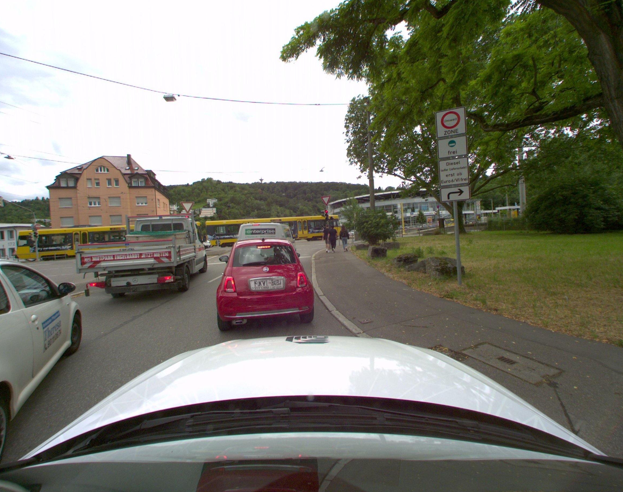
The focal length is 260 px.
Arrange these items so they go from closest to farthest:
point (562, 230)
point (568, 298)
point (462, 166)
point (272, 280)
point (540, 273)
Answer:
point (272, 280) → point (568, 298) → point (462, 166) → point (540, 273) → point (562, 230)

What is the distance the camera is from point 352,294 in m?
6.20

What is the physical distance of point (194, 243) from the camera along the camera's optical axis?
8.82 meters

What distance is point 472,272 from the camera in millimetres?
7150

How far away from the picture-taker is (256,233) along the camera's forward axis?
9.19 metres

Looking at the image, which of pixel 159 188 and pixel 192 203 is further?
pixel 159 188

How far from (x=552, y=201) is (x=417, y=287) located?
21221 mm

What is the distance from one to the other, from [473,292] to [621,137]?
11.0ft

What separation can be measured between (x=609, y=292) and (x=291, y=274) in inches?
217

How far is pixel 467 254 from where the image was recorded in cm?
1078

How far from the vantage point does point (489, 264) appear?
8.04 m

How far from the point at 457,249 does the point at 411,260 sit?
5.10m

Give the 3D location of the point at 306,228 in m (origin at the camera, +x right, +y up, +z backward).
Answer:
(-0.84, 2.36, -35.91)

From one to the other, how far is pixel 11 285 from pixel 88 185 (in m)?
54.8

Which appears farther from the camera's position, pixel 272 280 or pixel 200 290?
pixel 200 290

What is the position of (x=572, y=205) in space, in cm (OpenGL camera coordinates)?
(1825, 282, -1880)

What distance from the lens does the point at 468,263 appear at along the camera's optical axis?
8634mm

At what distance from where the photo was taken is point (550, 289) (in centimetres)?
500

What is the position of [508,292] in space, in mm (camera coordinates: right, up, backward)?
(3754, -871, -5154)

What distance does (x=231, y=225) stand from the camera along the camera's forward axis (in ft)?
115

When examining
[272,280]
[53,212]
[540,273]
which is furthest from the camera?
[53,212]

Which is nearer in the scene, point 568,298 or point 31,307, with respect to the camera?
point 31,307

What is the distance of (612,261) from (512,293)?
4.49 m
